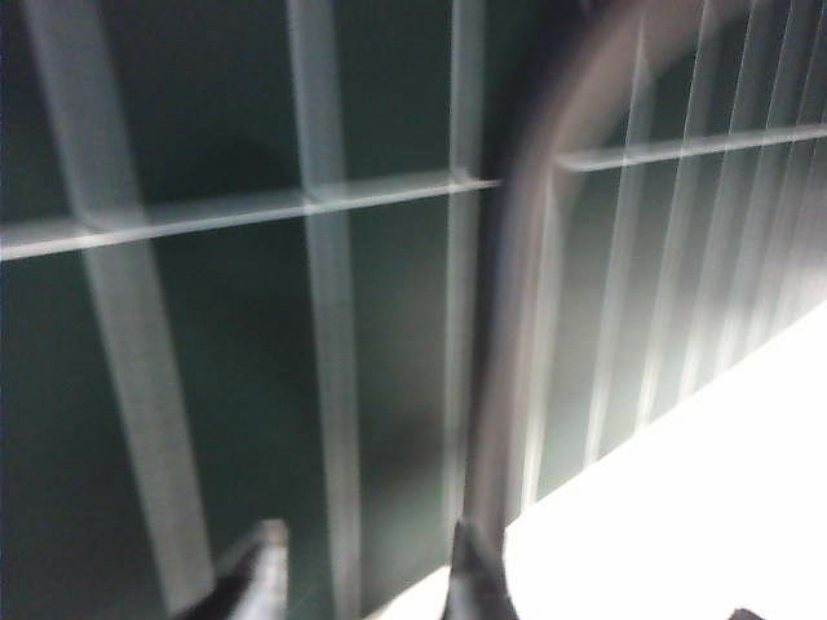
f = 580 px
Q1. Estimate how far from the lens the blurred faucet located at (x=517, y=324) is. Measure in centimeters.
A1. 20.1

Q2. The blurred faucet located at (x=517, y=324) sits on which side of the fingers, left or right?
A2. right

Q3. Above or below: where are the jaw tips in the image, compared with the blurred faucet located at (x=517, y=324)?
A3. below

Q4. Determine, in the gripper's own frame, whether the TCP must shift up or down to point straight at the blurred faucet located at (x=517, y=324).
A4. down

